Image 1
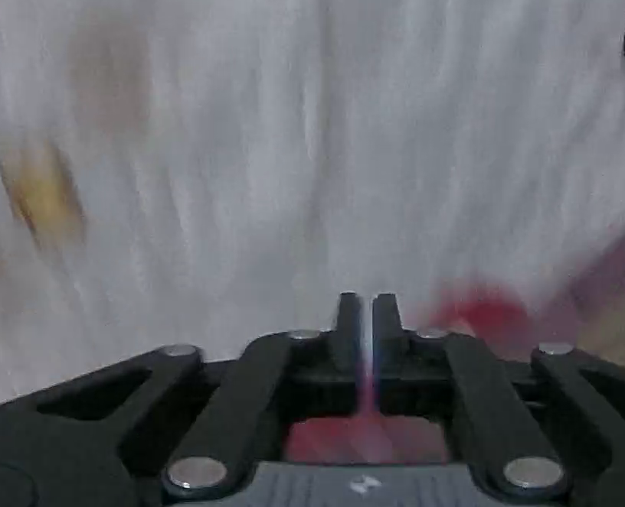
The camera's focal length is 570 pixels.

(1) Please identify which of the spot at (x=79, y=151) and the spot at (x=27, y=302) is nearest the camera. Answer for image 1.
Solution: The closer one is the spot at (x=79, y=151).
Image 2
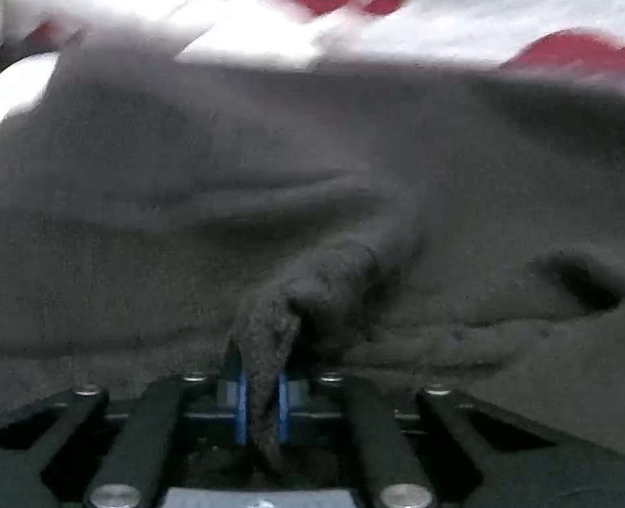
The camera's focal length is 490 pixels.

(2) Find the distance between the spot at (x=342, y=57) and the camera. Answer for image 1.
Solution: It's 23.2 centimeters away.
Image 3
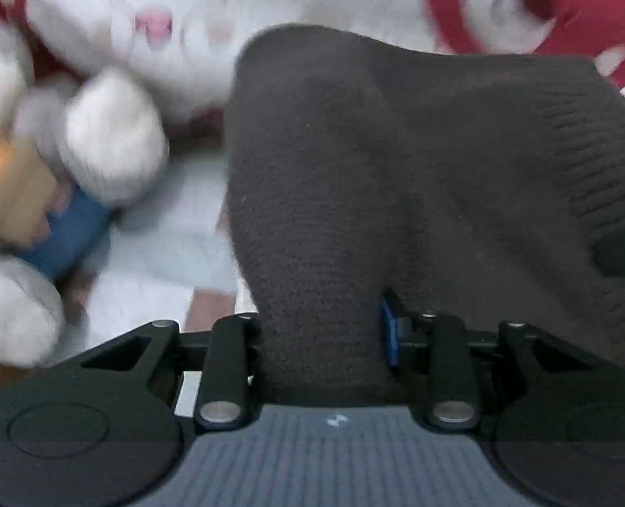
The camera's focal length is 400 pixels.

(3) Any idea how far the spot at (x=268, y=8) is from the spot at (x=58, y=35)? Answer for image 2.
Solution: approx 28.2 centimeters
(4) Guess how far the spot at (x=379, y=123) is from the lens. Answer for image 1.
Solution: 24.8 centimeters from the camera.
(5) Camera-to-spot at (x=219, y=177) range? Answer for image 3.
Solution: I'd say 43.4 centimeters.
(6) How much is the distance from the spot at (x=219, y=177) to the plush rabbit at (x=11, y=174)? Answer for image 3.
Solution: Around 23.3 centimeters.
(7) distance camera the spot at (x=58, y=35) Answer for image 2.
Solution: I'd say 50.9 centimeters.
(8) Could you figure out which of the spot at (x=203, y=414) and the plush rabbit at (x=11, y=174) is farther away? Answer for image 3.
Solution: The more distant is the plush rabbit at (x=11, y=174).
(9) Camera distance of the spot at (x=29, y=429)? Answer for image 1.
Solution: Around 7.1 centimeters.
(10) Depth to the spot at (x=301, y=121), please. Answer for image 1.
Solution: Around 24.4 centimeters.
